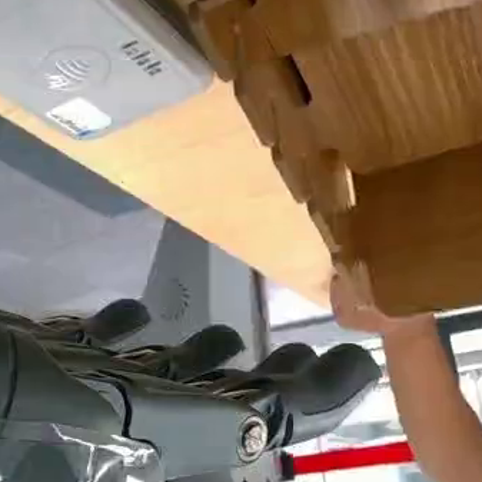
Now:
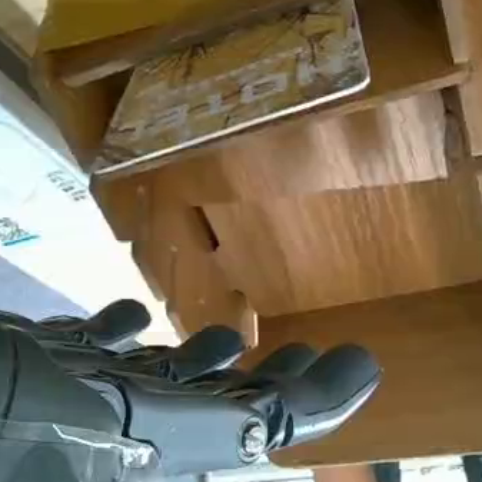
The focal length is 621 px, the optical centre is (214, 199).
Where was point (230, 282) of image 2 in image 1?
[323, 139]
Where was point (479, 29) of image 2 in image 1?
out of view
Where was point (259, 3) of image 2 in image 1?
out of view
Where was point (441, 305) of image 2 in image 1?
out of view
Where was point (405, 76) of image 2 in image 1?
out of view
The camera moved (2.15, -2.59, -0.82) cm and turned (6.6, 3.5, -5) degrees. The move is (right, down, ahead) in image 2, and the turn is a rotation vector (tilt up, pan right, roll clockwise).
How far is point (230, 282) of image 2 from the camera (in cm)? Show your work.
Match in image 1: (323, 139)
Lens distortion: small
Without the rotation = (323, 139) rotated by (-6.6, -3.5, 5) degrees = (286, 219)
Disparity in y = 219 − 282 = -63 px
Pixels from centre = 219 − 199 = 20 px
Depth = (focal length × move down − pixels from centre × move ahead) ÷ disparity = (621 × (-2.59) − 20 × (-0.82)) ÷ (-63) = (-1608.39 − (-16.4)) ÷ (-63) = -1591.99 ÷ (-63) = 25.3 cm
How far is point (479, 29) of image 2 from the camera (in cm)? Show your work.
Match in image 1: out of view, so can't triangulate
Estimated depth ≈ 15.3 cm
